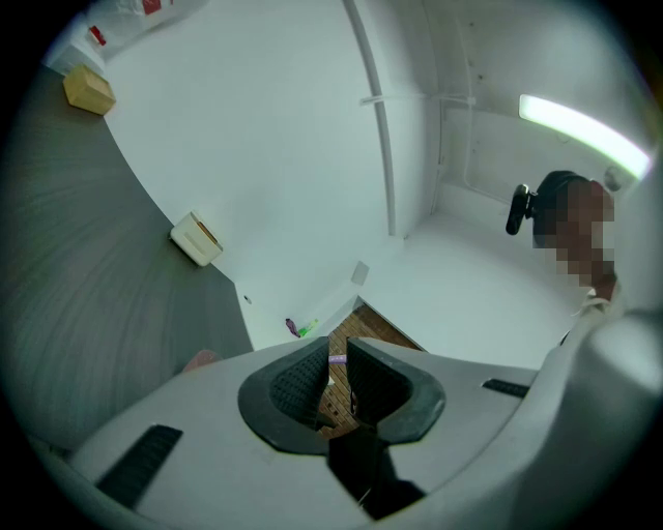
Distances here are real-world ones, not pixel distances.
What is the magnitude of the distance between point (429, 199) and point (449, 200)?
30.7 centimetres

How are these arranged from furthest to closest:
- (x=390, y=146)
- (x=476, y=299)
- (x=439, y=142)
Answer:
(x=439, y=142) → (x=476, y=299) → (x=390, y=146)

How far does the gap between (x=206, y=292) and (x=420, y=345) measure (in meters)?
1.310

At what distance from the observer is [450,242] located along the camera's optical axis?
1428mm

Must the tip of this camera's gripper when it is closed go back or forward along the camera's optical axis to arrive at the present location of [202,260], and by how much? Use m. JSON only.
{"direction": "forward", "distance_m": 0.396}

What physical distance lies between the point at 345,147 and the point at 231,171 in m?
0.607

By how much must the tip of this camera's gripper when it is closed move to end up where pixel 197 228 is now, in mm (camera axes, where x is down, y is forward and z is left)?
(-178, 336, 486)

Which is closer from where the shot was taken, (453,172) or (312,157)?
(312,157)

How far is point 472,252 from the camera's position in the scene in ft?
4.180

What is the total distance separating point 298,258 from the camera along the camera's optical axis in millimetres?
962

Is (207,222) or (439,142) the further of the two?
(439,142)

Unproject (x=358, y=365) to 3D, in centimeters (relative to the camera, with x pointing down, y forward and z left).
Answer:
(6.8, 9.2, -1.8)

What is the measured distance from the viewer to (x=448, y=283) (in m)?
1.190

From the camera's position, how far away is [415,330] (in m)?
1.062

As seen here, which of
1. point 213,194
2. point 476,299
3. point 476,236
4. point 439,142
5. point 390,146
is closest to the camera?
point 213,194

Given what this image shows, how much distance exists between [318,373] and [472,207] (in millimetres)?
2156

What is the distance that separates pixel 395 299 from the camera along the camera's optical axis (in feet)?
4.152

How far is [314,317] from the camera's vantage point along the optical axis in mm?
1262

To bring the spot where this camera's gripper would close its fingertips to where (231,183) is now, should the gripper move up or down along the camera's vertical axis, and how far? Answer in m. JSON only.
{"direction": "up", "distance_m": 0.387}

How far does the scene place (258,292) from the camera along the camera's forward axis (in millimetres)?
899

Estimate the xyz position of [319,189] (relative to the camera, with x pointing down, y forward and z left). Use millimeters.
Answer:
(-405, 812, 71)

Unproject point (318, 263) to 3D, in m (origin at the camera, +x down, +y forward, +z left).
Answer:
(0.001, 1.089, 0.097)

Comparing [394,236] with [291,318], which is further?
[394,236]

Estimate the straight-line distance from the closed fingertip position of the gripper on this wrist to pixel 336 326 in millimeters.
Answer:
1375

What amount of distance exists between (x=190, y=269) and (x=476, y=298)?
1.822 m

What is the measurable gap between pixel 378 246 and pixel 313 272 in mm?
697

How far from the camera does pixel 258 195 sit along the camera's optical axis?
0.642 metres
